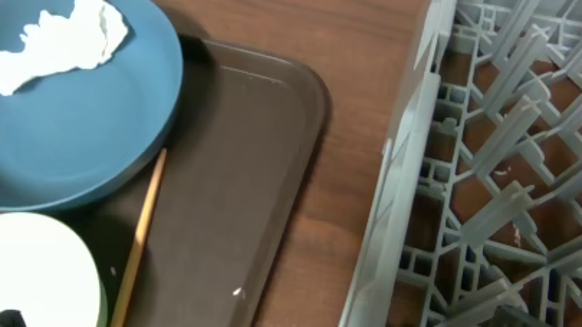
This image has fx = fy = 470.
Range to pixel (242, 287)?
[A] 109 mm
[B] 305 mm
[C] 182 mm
[B] 305 mm
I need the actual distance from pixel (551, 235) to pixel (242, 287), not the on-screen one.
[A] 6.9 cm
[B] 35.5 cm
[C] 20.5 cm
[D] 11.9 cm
[C] 20.5 cm
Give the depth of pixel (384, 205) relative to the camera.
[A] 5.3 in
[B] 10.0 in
[B] 10.0 in
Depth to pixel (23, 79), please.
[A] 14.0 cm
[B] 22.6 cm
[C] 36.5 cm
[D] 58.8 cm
[C] 36.5 cm
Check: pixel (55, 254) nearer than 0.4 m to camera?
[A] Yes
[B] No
[A] Yes
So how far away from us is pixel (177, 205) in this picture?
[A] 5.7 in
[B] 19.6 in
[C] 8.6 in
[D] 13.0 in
[D] 13.0 in
